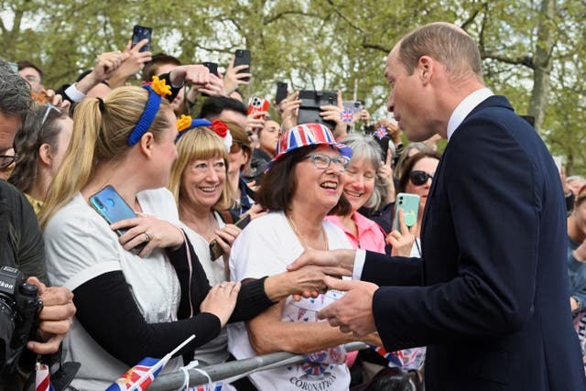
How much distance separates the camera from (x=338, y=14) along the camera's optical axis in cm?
1656

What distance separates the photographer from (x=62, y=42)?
18781mm

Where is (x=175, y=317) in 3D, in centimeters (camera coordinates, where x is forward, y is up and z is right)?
(334, -55, -53)

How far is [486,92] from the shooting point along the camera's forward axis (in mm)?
2771

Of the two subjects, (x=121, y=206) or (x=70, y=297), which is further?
(x=121, y=206)

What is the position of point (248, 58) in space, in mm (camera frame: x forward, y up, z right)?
(6551, 1217, -394)

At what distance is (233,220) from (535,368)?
252 cm

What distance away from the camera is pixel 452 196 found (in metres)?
2.51

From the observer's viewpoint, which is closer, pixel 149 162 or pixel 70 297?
pixel 70 297

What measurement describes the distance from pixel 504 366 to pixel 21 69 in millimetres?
6017

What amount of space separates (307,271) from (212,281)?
64 cm

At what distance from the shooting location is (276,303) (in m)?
3.67

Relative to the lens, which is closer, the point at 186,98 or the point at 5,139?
the point at 5,139

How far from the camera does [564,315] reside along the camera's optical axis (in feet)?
8.55

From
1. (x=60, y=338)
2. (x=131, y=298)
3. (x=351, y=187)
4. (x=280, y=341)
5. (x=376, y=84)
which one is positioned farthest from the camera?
(x=376, y=84)

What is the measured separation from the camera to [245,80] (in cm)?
639

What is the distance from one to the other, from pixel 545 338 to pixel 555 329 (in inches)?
2.2

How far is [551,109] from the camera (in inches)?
838

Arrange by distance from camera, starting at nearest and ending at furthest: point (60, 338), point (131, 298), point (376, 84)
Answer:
point (60, 338)
point (131, 298)
point (376, 84)

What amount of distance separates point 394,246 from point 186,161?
1.46 metres

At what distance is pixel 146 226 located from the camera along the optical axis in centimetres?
318

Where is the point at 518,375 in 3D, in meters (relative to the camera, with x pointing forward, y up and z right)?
(2.49, -0.61, 0.76)

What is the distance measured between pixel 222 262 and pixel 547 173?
2069mm
